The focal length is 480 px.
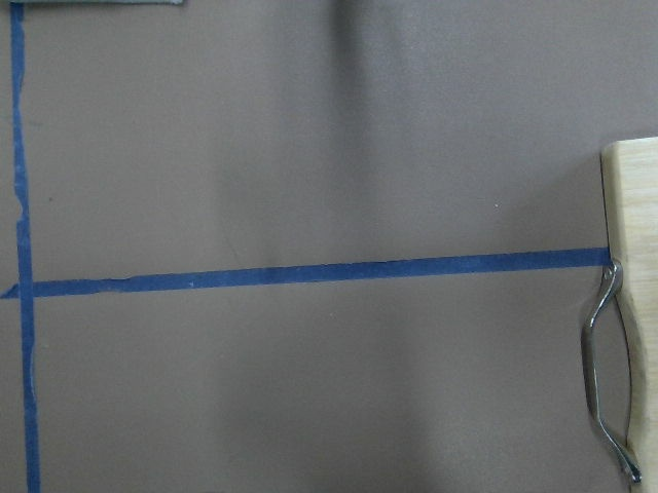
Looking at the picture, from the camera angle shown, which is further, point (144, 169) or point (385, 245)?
point (144, 169)

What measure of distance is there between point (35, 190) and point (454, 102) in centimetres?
27.0

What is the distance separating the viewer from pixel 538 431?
0.265 meters

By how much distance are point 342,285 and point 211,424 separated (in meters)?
0.118

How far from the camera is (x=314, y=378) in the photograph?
0.928 ft

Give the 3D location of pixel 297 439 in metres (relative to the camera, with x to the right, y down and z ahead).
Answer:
(-0.019, 0.116, 0.283)

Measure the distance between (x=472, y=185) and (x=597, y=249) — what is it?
0.076 meters

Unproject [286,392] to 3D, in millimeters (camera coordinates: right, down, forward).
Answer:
(-26, 89, 285)

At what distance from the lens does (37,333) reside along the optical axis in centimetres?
30.7

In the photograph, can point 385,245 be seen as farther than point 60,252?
No

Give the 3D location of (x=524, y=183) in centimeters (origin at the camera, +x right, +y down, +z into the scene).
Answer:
(11.0, -3.5, 26.9)

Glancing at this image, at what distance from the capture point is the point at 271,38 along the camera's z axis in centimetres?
29.0

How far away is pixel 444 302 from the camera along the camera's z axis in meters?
0.274

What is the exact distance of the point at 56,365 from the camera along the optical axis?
0.305 meters

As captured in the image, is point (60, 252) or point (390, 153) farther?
point (60, 252)

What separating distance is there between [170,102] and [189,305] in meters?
0.128

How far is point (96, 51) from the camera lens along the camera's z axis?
305 millimetres

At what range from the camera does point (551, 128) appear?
10.54 inches

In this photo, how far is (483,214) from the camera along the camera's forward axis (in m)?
0.272

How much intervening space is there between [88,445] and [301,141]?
0.768ft

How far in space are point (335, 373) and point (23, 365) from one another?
0.205 metres
